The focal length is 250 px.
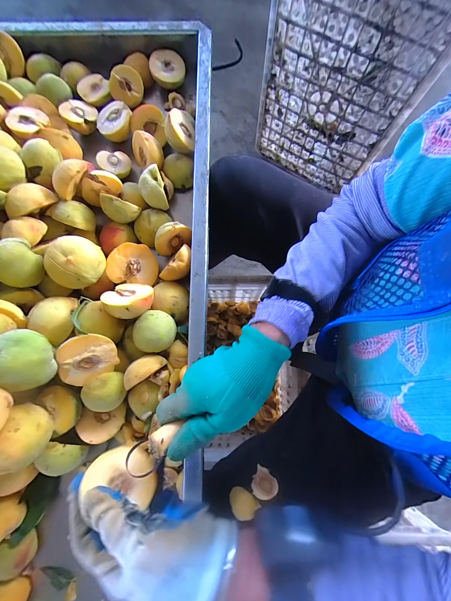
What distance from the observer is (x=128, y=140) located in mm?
416

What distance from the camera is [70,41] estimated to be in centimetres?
42.4

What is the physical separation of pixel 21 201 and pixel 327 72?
0.65m

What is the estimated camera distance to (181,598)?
0.18m

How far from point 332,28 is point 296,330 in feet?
2.03

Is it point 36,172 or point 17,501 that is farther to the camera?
point 36,172

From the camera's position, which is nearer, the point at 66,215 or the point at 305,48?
the point at 66,215

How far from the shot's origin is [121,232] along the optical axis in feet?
1.21

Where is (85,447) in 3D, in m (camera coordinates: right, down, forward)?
(-0.177, 0.186, 0.312)

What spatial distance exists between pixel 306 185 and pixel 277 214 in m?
0.06

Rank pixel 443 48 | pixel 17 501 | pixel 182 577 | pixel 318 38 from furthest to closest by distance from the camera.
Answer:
pixel 318 38, pixel 443 48, pixel 17 501, pixel 182 577

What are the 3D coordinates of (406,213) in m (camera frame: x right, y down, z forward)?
(0.166, -0.080, 0.226)

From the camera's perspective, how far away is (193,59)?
1.419ft

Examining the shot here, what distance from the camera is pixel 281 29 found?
52.5cm

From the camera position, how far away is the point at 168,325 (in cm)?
32.2

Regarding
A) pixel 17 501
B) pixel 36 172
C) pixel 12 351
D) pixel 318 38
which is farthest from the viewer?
pixel 318 38

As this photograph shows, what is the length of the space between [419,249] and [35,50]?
67.5cm

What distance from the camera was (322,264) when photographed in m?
0.26

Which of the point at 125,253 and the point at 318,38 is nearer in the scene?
the point at 125,253

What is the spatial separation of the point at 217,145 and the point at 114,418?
0.95 metres

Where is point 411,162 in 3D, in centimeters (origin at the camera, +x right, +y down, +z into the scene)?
(15.6, -11.6, 20.7)

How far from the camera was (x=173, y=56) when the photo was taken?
0.42 metres

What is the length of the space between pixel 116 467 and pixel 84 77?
587 mm
